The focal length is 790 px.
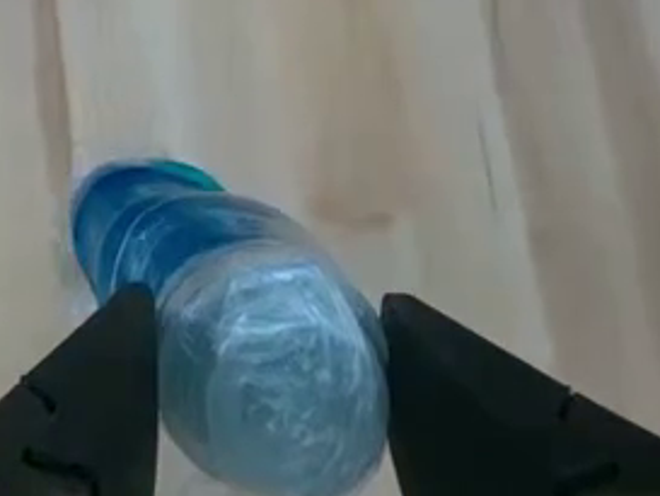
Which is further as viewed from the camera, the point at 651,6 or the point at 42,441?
the point at 651,6

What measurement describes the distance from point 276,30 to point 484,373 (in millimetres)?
260

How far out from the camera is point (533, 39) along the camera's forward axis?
13.55 inches

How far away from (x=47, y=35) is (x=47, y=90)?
0.02 metres

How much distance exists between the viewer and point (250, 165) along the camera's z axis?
311mm

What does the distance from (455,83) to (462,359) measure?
0.863 feet

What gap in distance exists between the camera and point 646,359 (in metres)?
0.34

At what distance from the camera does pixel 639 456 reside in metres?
0.07

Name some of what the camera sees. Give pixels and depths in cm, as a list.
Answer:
- pale cap [262, 381]: 9.2 cm

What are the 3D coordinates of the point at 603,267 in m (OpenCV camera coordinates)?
(0.109, 0.007, 0.339)

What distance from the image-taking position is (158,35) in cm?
30.9

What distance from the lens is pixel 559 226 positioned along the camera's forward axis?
33.7cm

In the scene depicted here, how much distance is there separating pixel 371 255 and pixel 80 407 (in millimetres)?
252

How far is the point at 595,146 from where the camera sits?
0.34 m

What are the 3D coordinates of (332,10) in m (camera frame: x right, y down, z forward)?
(0.000, -0.100, 0.326)

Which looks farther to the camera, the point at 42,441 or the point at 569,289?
the point at 569,289

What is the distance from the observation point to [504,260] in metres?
0.33
